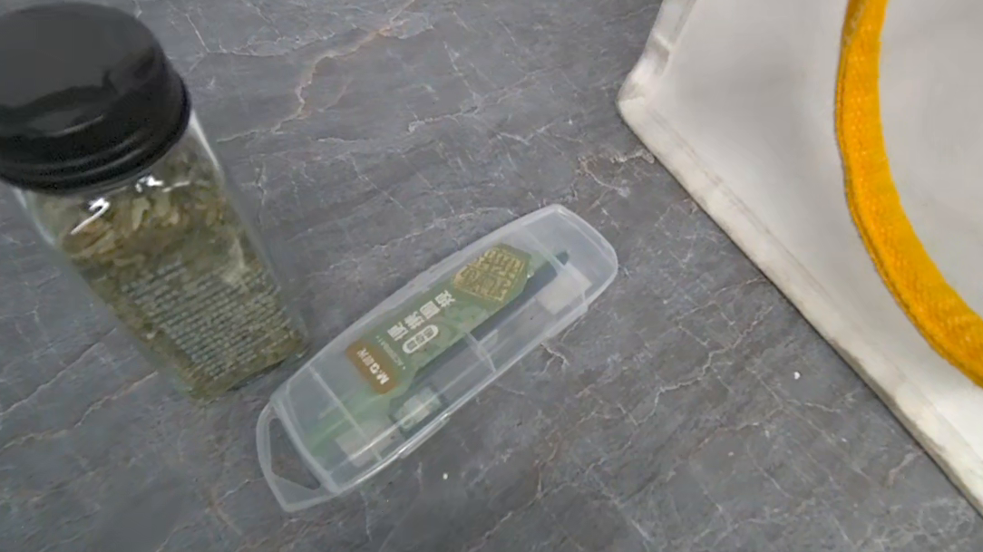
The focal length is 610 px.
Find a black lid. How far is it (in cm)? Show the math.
Pixel: (57, 84)
Opposite edges: (10, 13), (116, 180)
Size in the image = sqrt((116 - 10)**2 + (180 - 13)**2) = 198 px
Real size ~ 4.2 cm
Distance from the camera = focal length * real size / size in the image = 610 * 4.2 / 198 = 12.9 cm
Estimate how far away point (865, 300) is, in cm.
23.7
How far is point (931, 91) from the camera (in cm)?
21.1
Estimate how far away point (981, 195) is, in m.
0.214
